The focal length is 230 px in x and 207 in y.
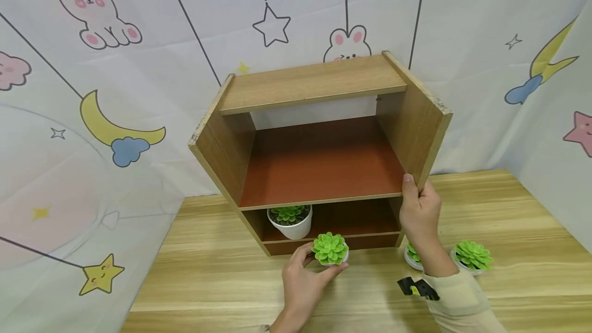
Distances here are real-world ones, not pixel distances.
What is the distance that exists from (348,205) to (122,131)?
60.5 centimetres

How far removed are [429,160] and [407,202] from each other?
8.5 cm

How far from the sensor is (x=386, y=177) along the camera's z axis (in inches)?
15.85

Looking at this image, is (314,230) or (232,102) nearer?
(232,102)

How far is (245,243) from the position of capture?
0.604 metres

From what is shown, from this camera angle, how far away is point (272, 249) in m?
0.548

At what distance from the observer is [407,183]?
0.364 metres

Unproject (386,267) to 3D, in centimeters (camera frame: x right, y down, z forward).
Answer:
(19.4, 25.2, 50.8)

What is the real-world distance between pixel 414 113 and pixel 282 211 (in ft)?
0.948

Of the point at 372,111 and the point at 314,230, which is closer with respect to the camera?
the point at 372,111

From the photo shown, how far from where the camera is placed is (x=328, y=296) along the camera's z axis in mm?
479

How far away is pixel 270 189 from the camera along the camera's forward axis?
421 mm

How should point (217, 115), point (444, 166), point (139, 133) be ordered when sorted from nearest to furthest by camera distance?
point (217, 115)
point (139, 133)
point (444, 166)

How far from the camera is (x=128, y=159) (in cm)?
56.7

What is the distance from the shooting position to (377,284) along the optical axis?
1.591ft

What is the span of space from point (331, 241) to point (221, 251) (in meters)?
0.338

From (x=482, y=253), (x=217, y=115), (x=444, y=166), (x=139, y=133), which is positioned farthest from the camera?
(x=444, y=166)

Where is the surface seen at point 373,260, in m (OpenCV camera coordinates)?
(0.170, 0.242, 0.522)

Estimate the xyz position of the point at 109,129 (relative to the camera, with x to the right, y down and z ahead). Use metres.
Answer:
(-0.442, -0.096, 0.526)

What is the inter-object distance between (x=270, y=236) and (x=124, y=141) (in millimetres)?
443

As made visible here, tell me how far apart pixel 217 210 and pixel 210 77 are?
0.431 metres

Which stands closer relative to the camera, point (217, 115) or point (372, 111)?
point (217, 115)

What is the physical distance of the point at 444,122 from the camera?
266 millimetres
